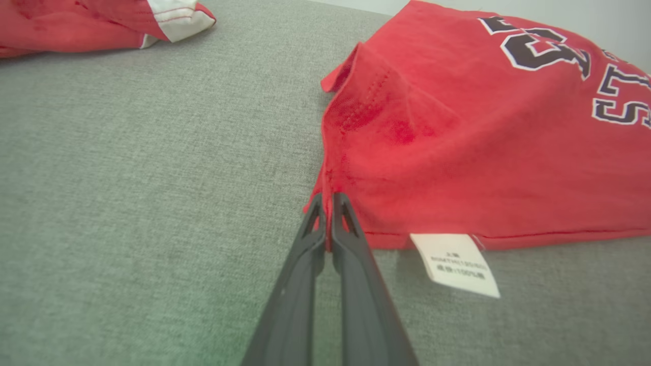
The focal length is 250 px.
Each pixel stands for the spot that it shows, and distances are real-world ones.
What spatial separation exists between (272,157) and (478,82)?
15.3 cm

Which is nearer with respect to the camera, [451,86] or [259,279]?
[259,279]

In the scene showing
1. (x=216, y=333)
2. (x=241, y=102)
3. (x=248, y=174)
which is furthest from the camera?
(x=241, y=102)

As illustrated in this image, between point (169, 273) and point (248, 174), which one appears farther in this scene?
point (248, 174)

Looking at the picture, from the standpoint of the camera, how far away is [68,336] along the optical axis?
88 millimetres

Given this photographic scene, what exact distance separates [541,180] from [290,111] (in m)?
0.155

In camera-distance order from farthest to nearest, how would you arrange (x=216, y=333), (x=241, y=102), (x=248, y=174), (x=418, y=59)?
(x=418, y=59) → (x=241, y=102) → (x=248, y=174) → (x=216, y=333)

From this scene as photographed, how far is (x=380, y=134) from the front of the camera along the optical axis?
14.4cm

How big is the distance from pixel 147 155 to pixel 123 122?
0.107ft

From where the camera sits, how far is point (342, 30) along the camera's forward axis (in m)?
0.234

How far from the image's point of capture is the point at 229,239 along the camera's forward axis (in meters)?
0.111

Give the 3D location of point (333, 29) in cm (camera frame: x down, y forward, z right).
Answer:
(-15.9, 23.3, 0.7)

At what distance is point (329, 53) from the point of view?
0.199 metres

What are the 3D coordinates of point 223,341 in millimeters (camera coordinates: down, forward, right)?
(57, 94, -40)

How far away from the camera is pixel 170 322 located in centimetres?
9.5

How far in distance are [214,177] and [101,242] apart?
0.055 meters

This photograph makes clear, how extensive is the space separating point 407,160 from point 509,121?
7.3 centimetres

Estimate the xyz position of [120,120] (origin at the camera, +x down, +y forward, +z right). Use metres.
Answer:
(-0.043, 0.138, -0.119)

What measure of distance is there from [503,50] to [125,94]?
0.886 feet

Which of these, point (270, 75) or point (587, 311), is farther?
point (270, 75)

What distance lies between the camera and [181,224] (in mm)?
112

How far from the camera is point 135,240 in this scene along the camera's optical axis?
106 millimetres

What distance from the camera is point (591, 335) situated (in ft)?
0.333
